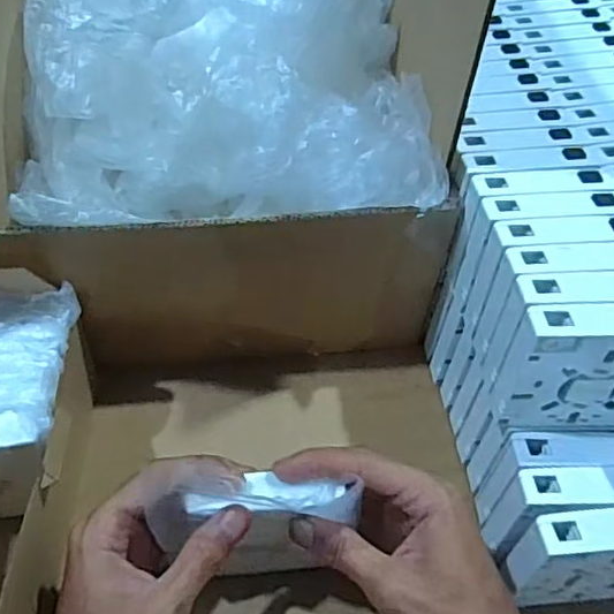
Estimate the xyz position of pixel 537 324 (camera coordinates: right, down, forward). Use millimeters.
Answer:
(114, 7, 339)

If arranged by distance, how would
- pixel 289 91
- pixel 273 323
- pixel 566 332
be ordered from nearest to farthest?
1. pixel 566 332
2. pixel 289 91
3. pixel 273 323

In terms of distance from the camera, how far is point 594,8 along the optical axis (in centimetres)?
54.9

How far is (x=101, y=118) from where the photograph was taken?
1.387ft

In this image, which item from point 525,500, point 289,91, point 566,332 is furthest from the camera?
point 289,91

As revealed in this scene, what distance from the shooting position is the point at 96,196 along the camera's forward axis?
399mm

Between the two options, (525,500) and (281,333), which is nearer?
(525,500)

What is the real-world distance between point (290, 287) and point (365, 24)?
0.709ft

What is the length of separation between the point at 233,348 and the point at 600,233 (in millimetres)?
256

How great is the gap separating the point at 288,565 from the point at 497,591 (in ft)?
0.387

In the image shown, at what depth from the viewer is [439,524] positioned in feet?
1.123

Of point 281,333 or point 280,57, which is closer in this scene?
point 280,57

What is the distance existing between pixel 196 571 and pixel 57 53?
1.033 feet

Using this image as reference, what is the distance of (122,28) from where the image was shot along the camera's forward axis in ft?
1.322

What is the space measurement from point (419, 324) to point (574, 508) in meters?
0.180

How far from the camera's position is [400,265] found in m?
0.453

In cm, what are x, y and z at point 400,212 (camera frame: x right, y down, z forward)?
(5.8, -6.1, 41.5)

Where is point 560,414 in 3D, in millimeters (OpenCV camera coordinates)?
(142, 59, 392)

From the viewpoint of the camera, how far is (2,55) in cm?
40.0

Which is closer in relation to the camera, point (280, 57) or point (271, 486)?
point (271, 486)

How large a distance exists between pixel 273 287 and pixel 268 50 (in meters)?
0.164

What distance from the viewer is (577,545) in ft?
1.180

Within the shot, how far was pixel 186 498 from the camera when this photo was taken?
356 millimetres
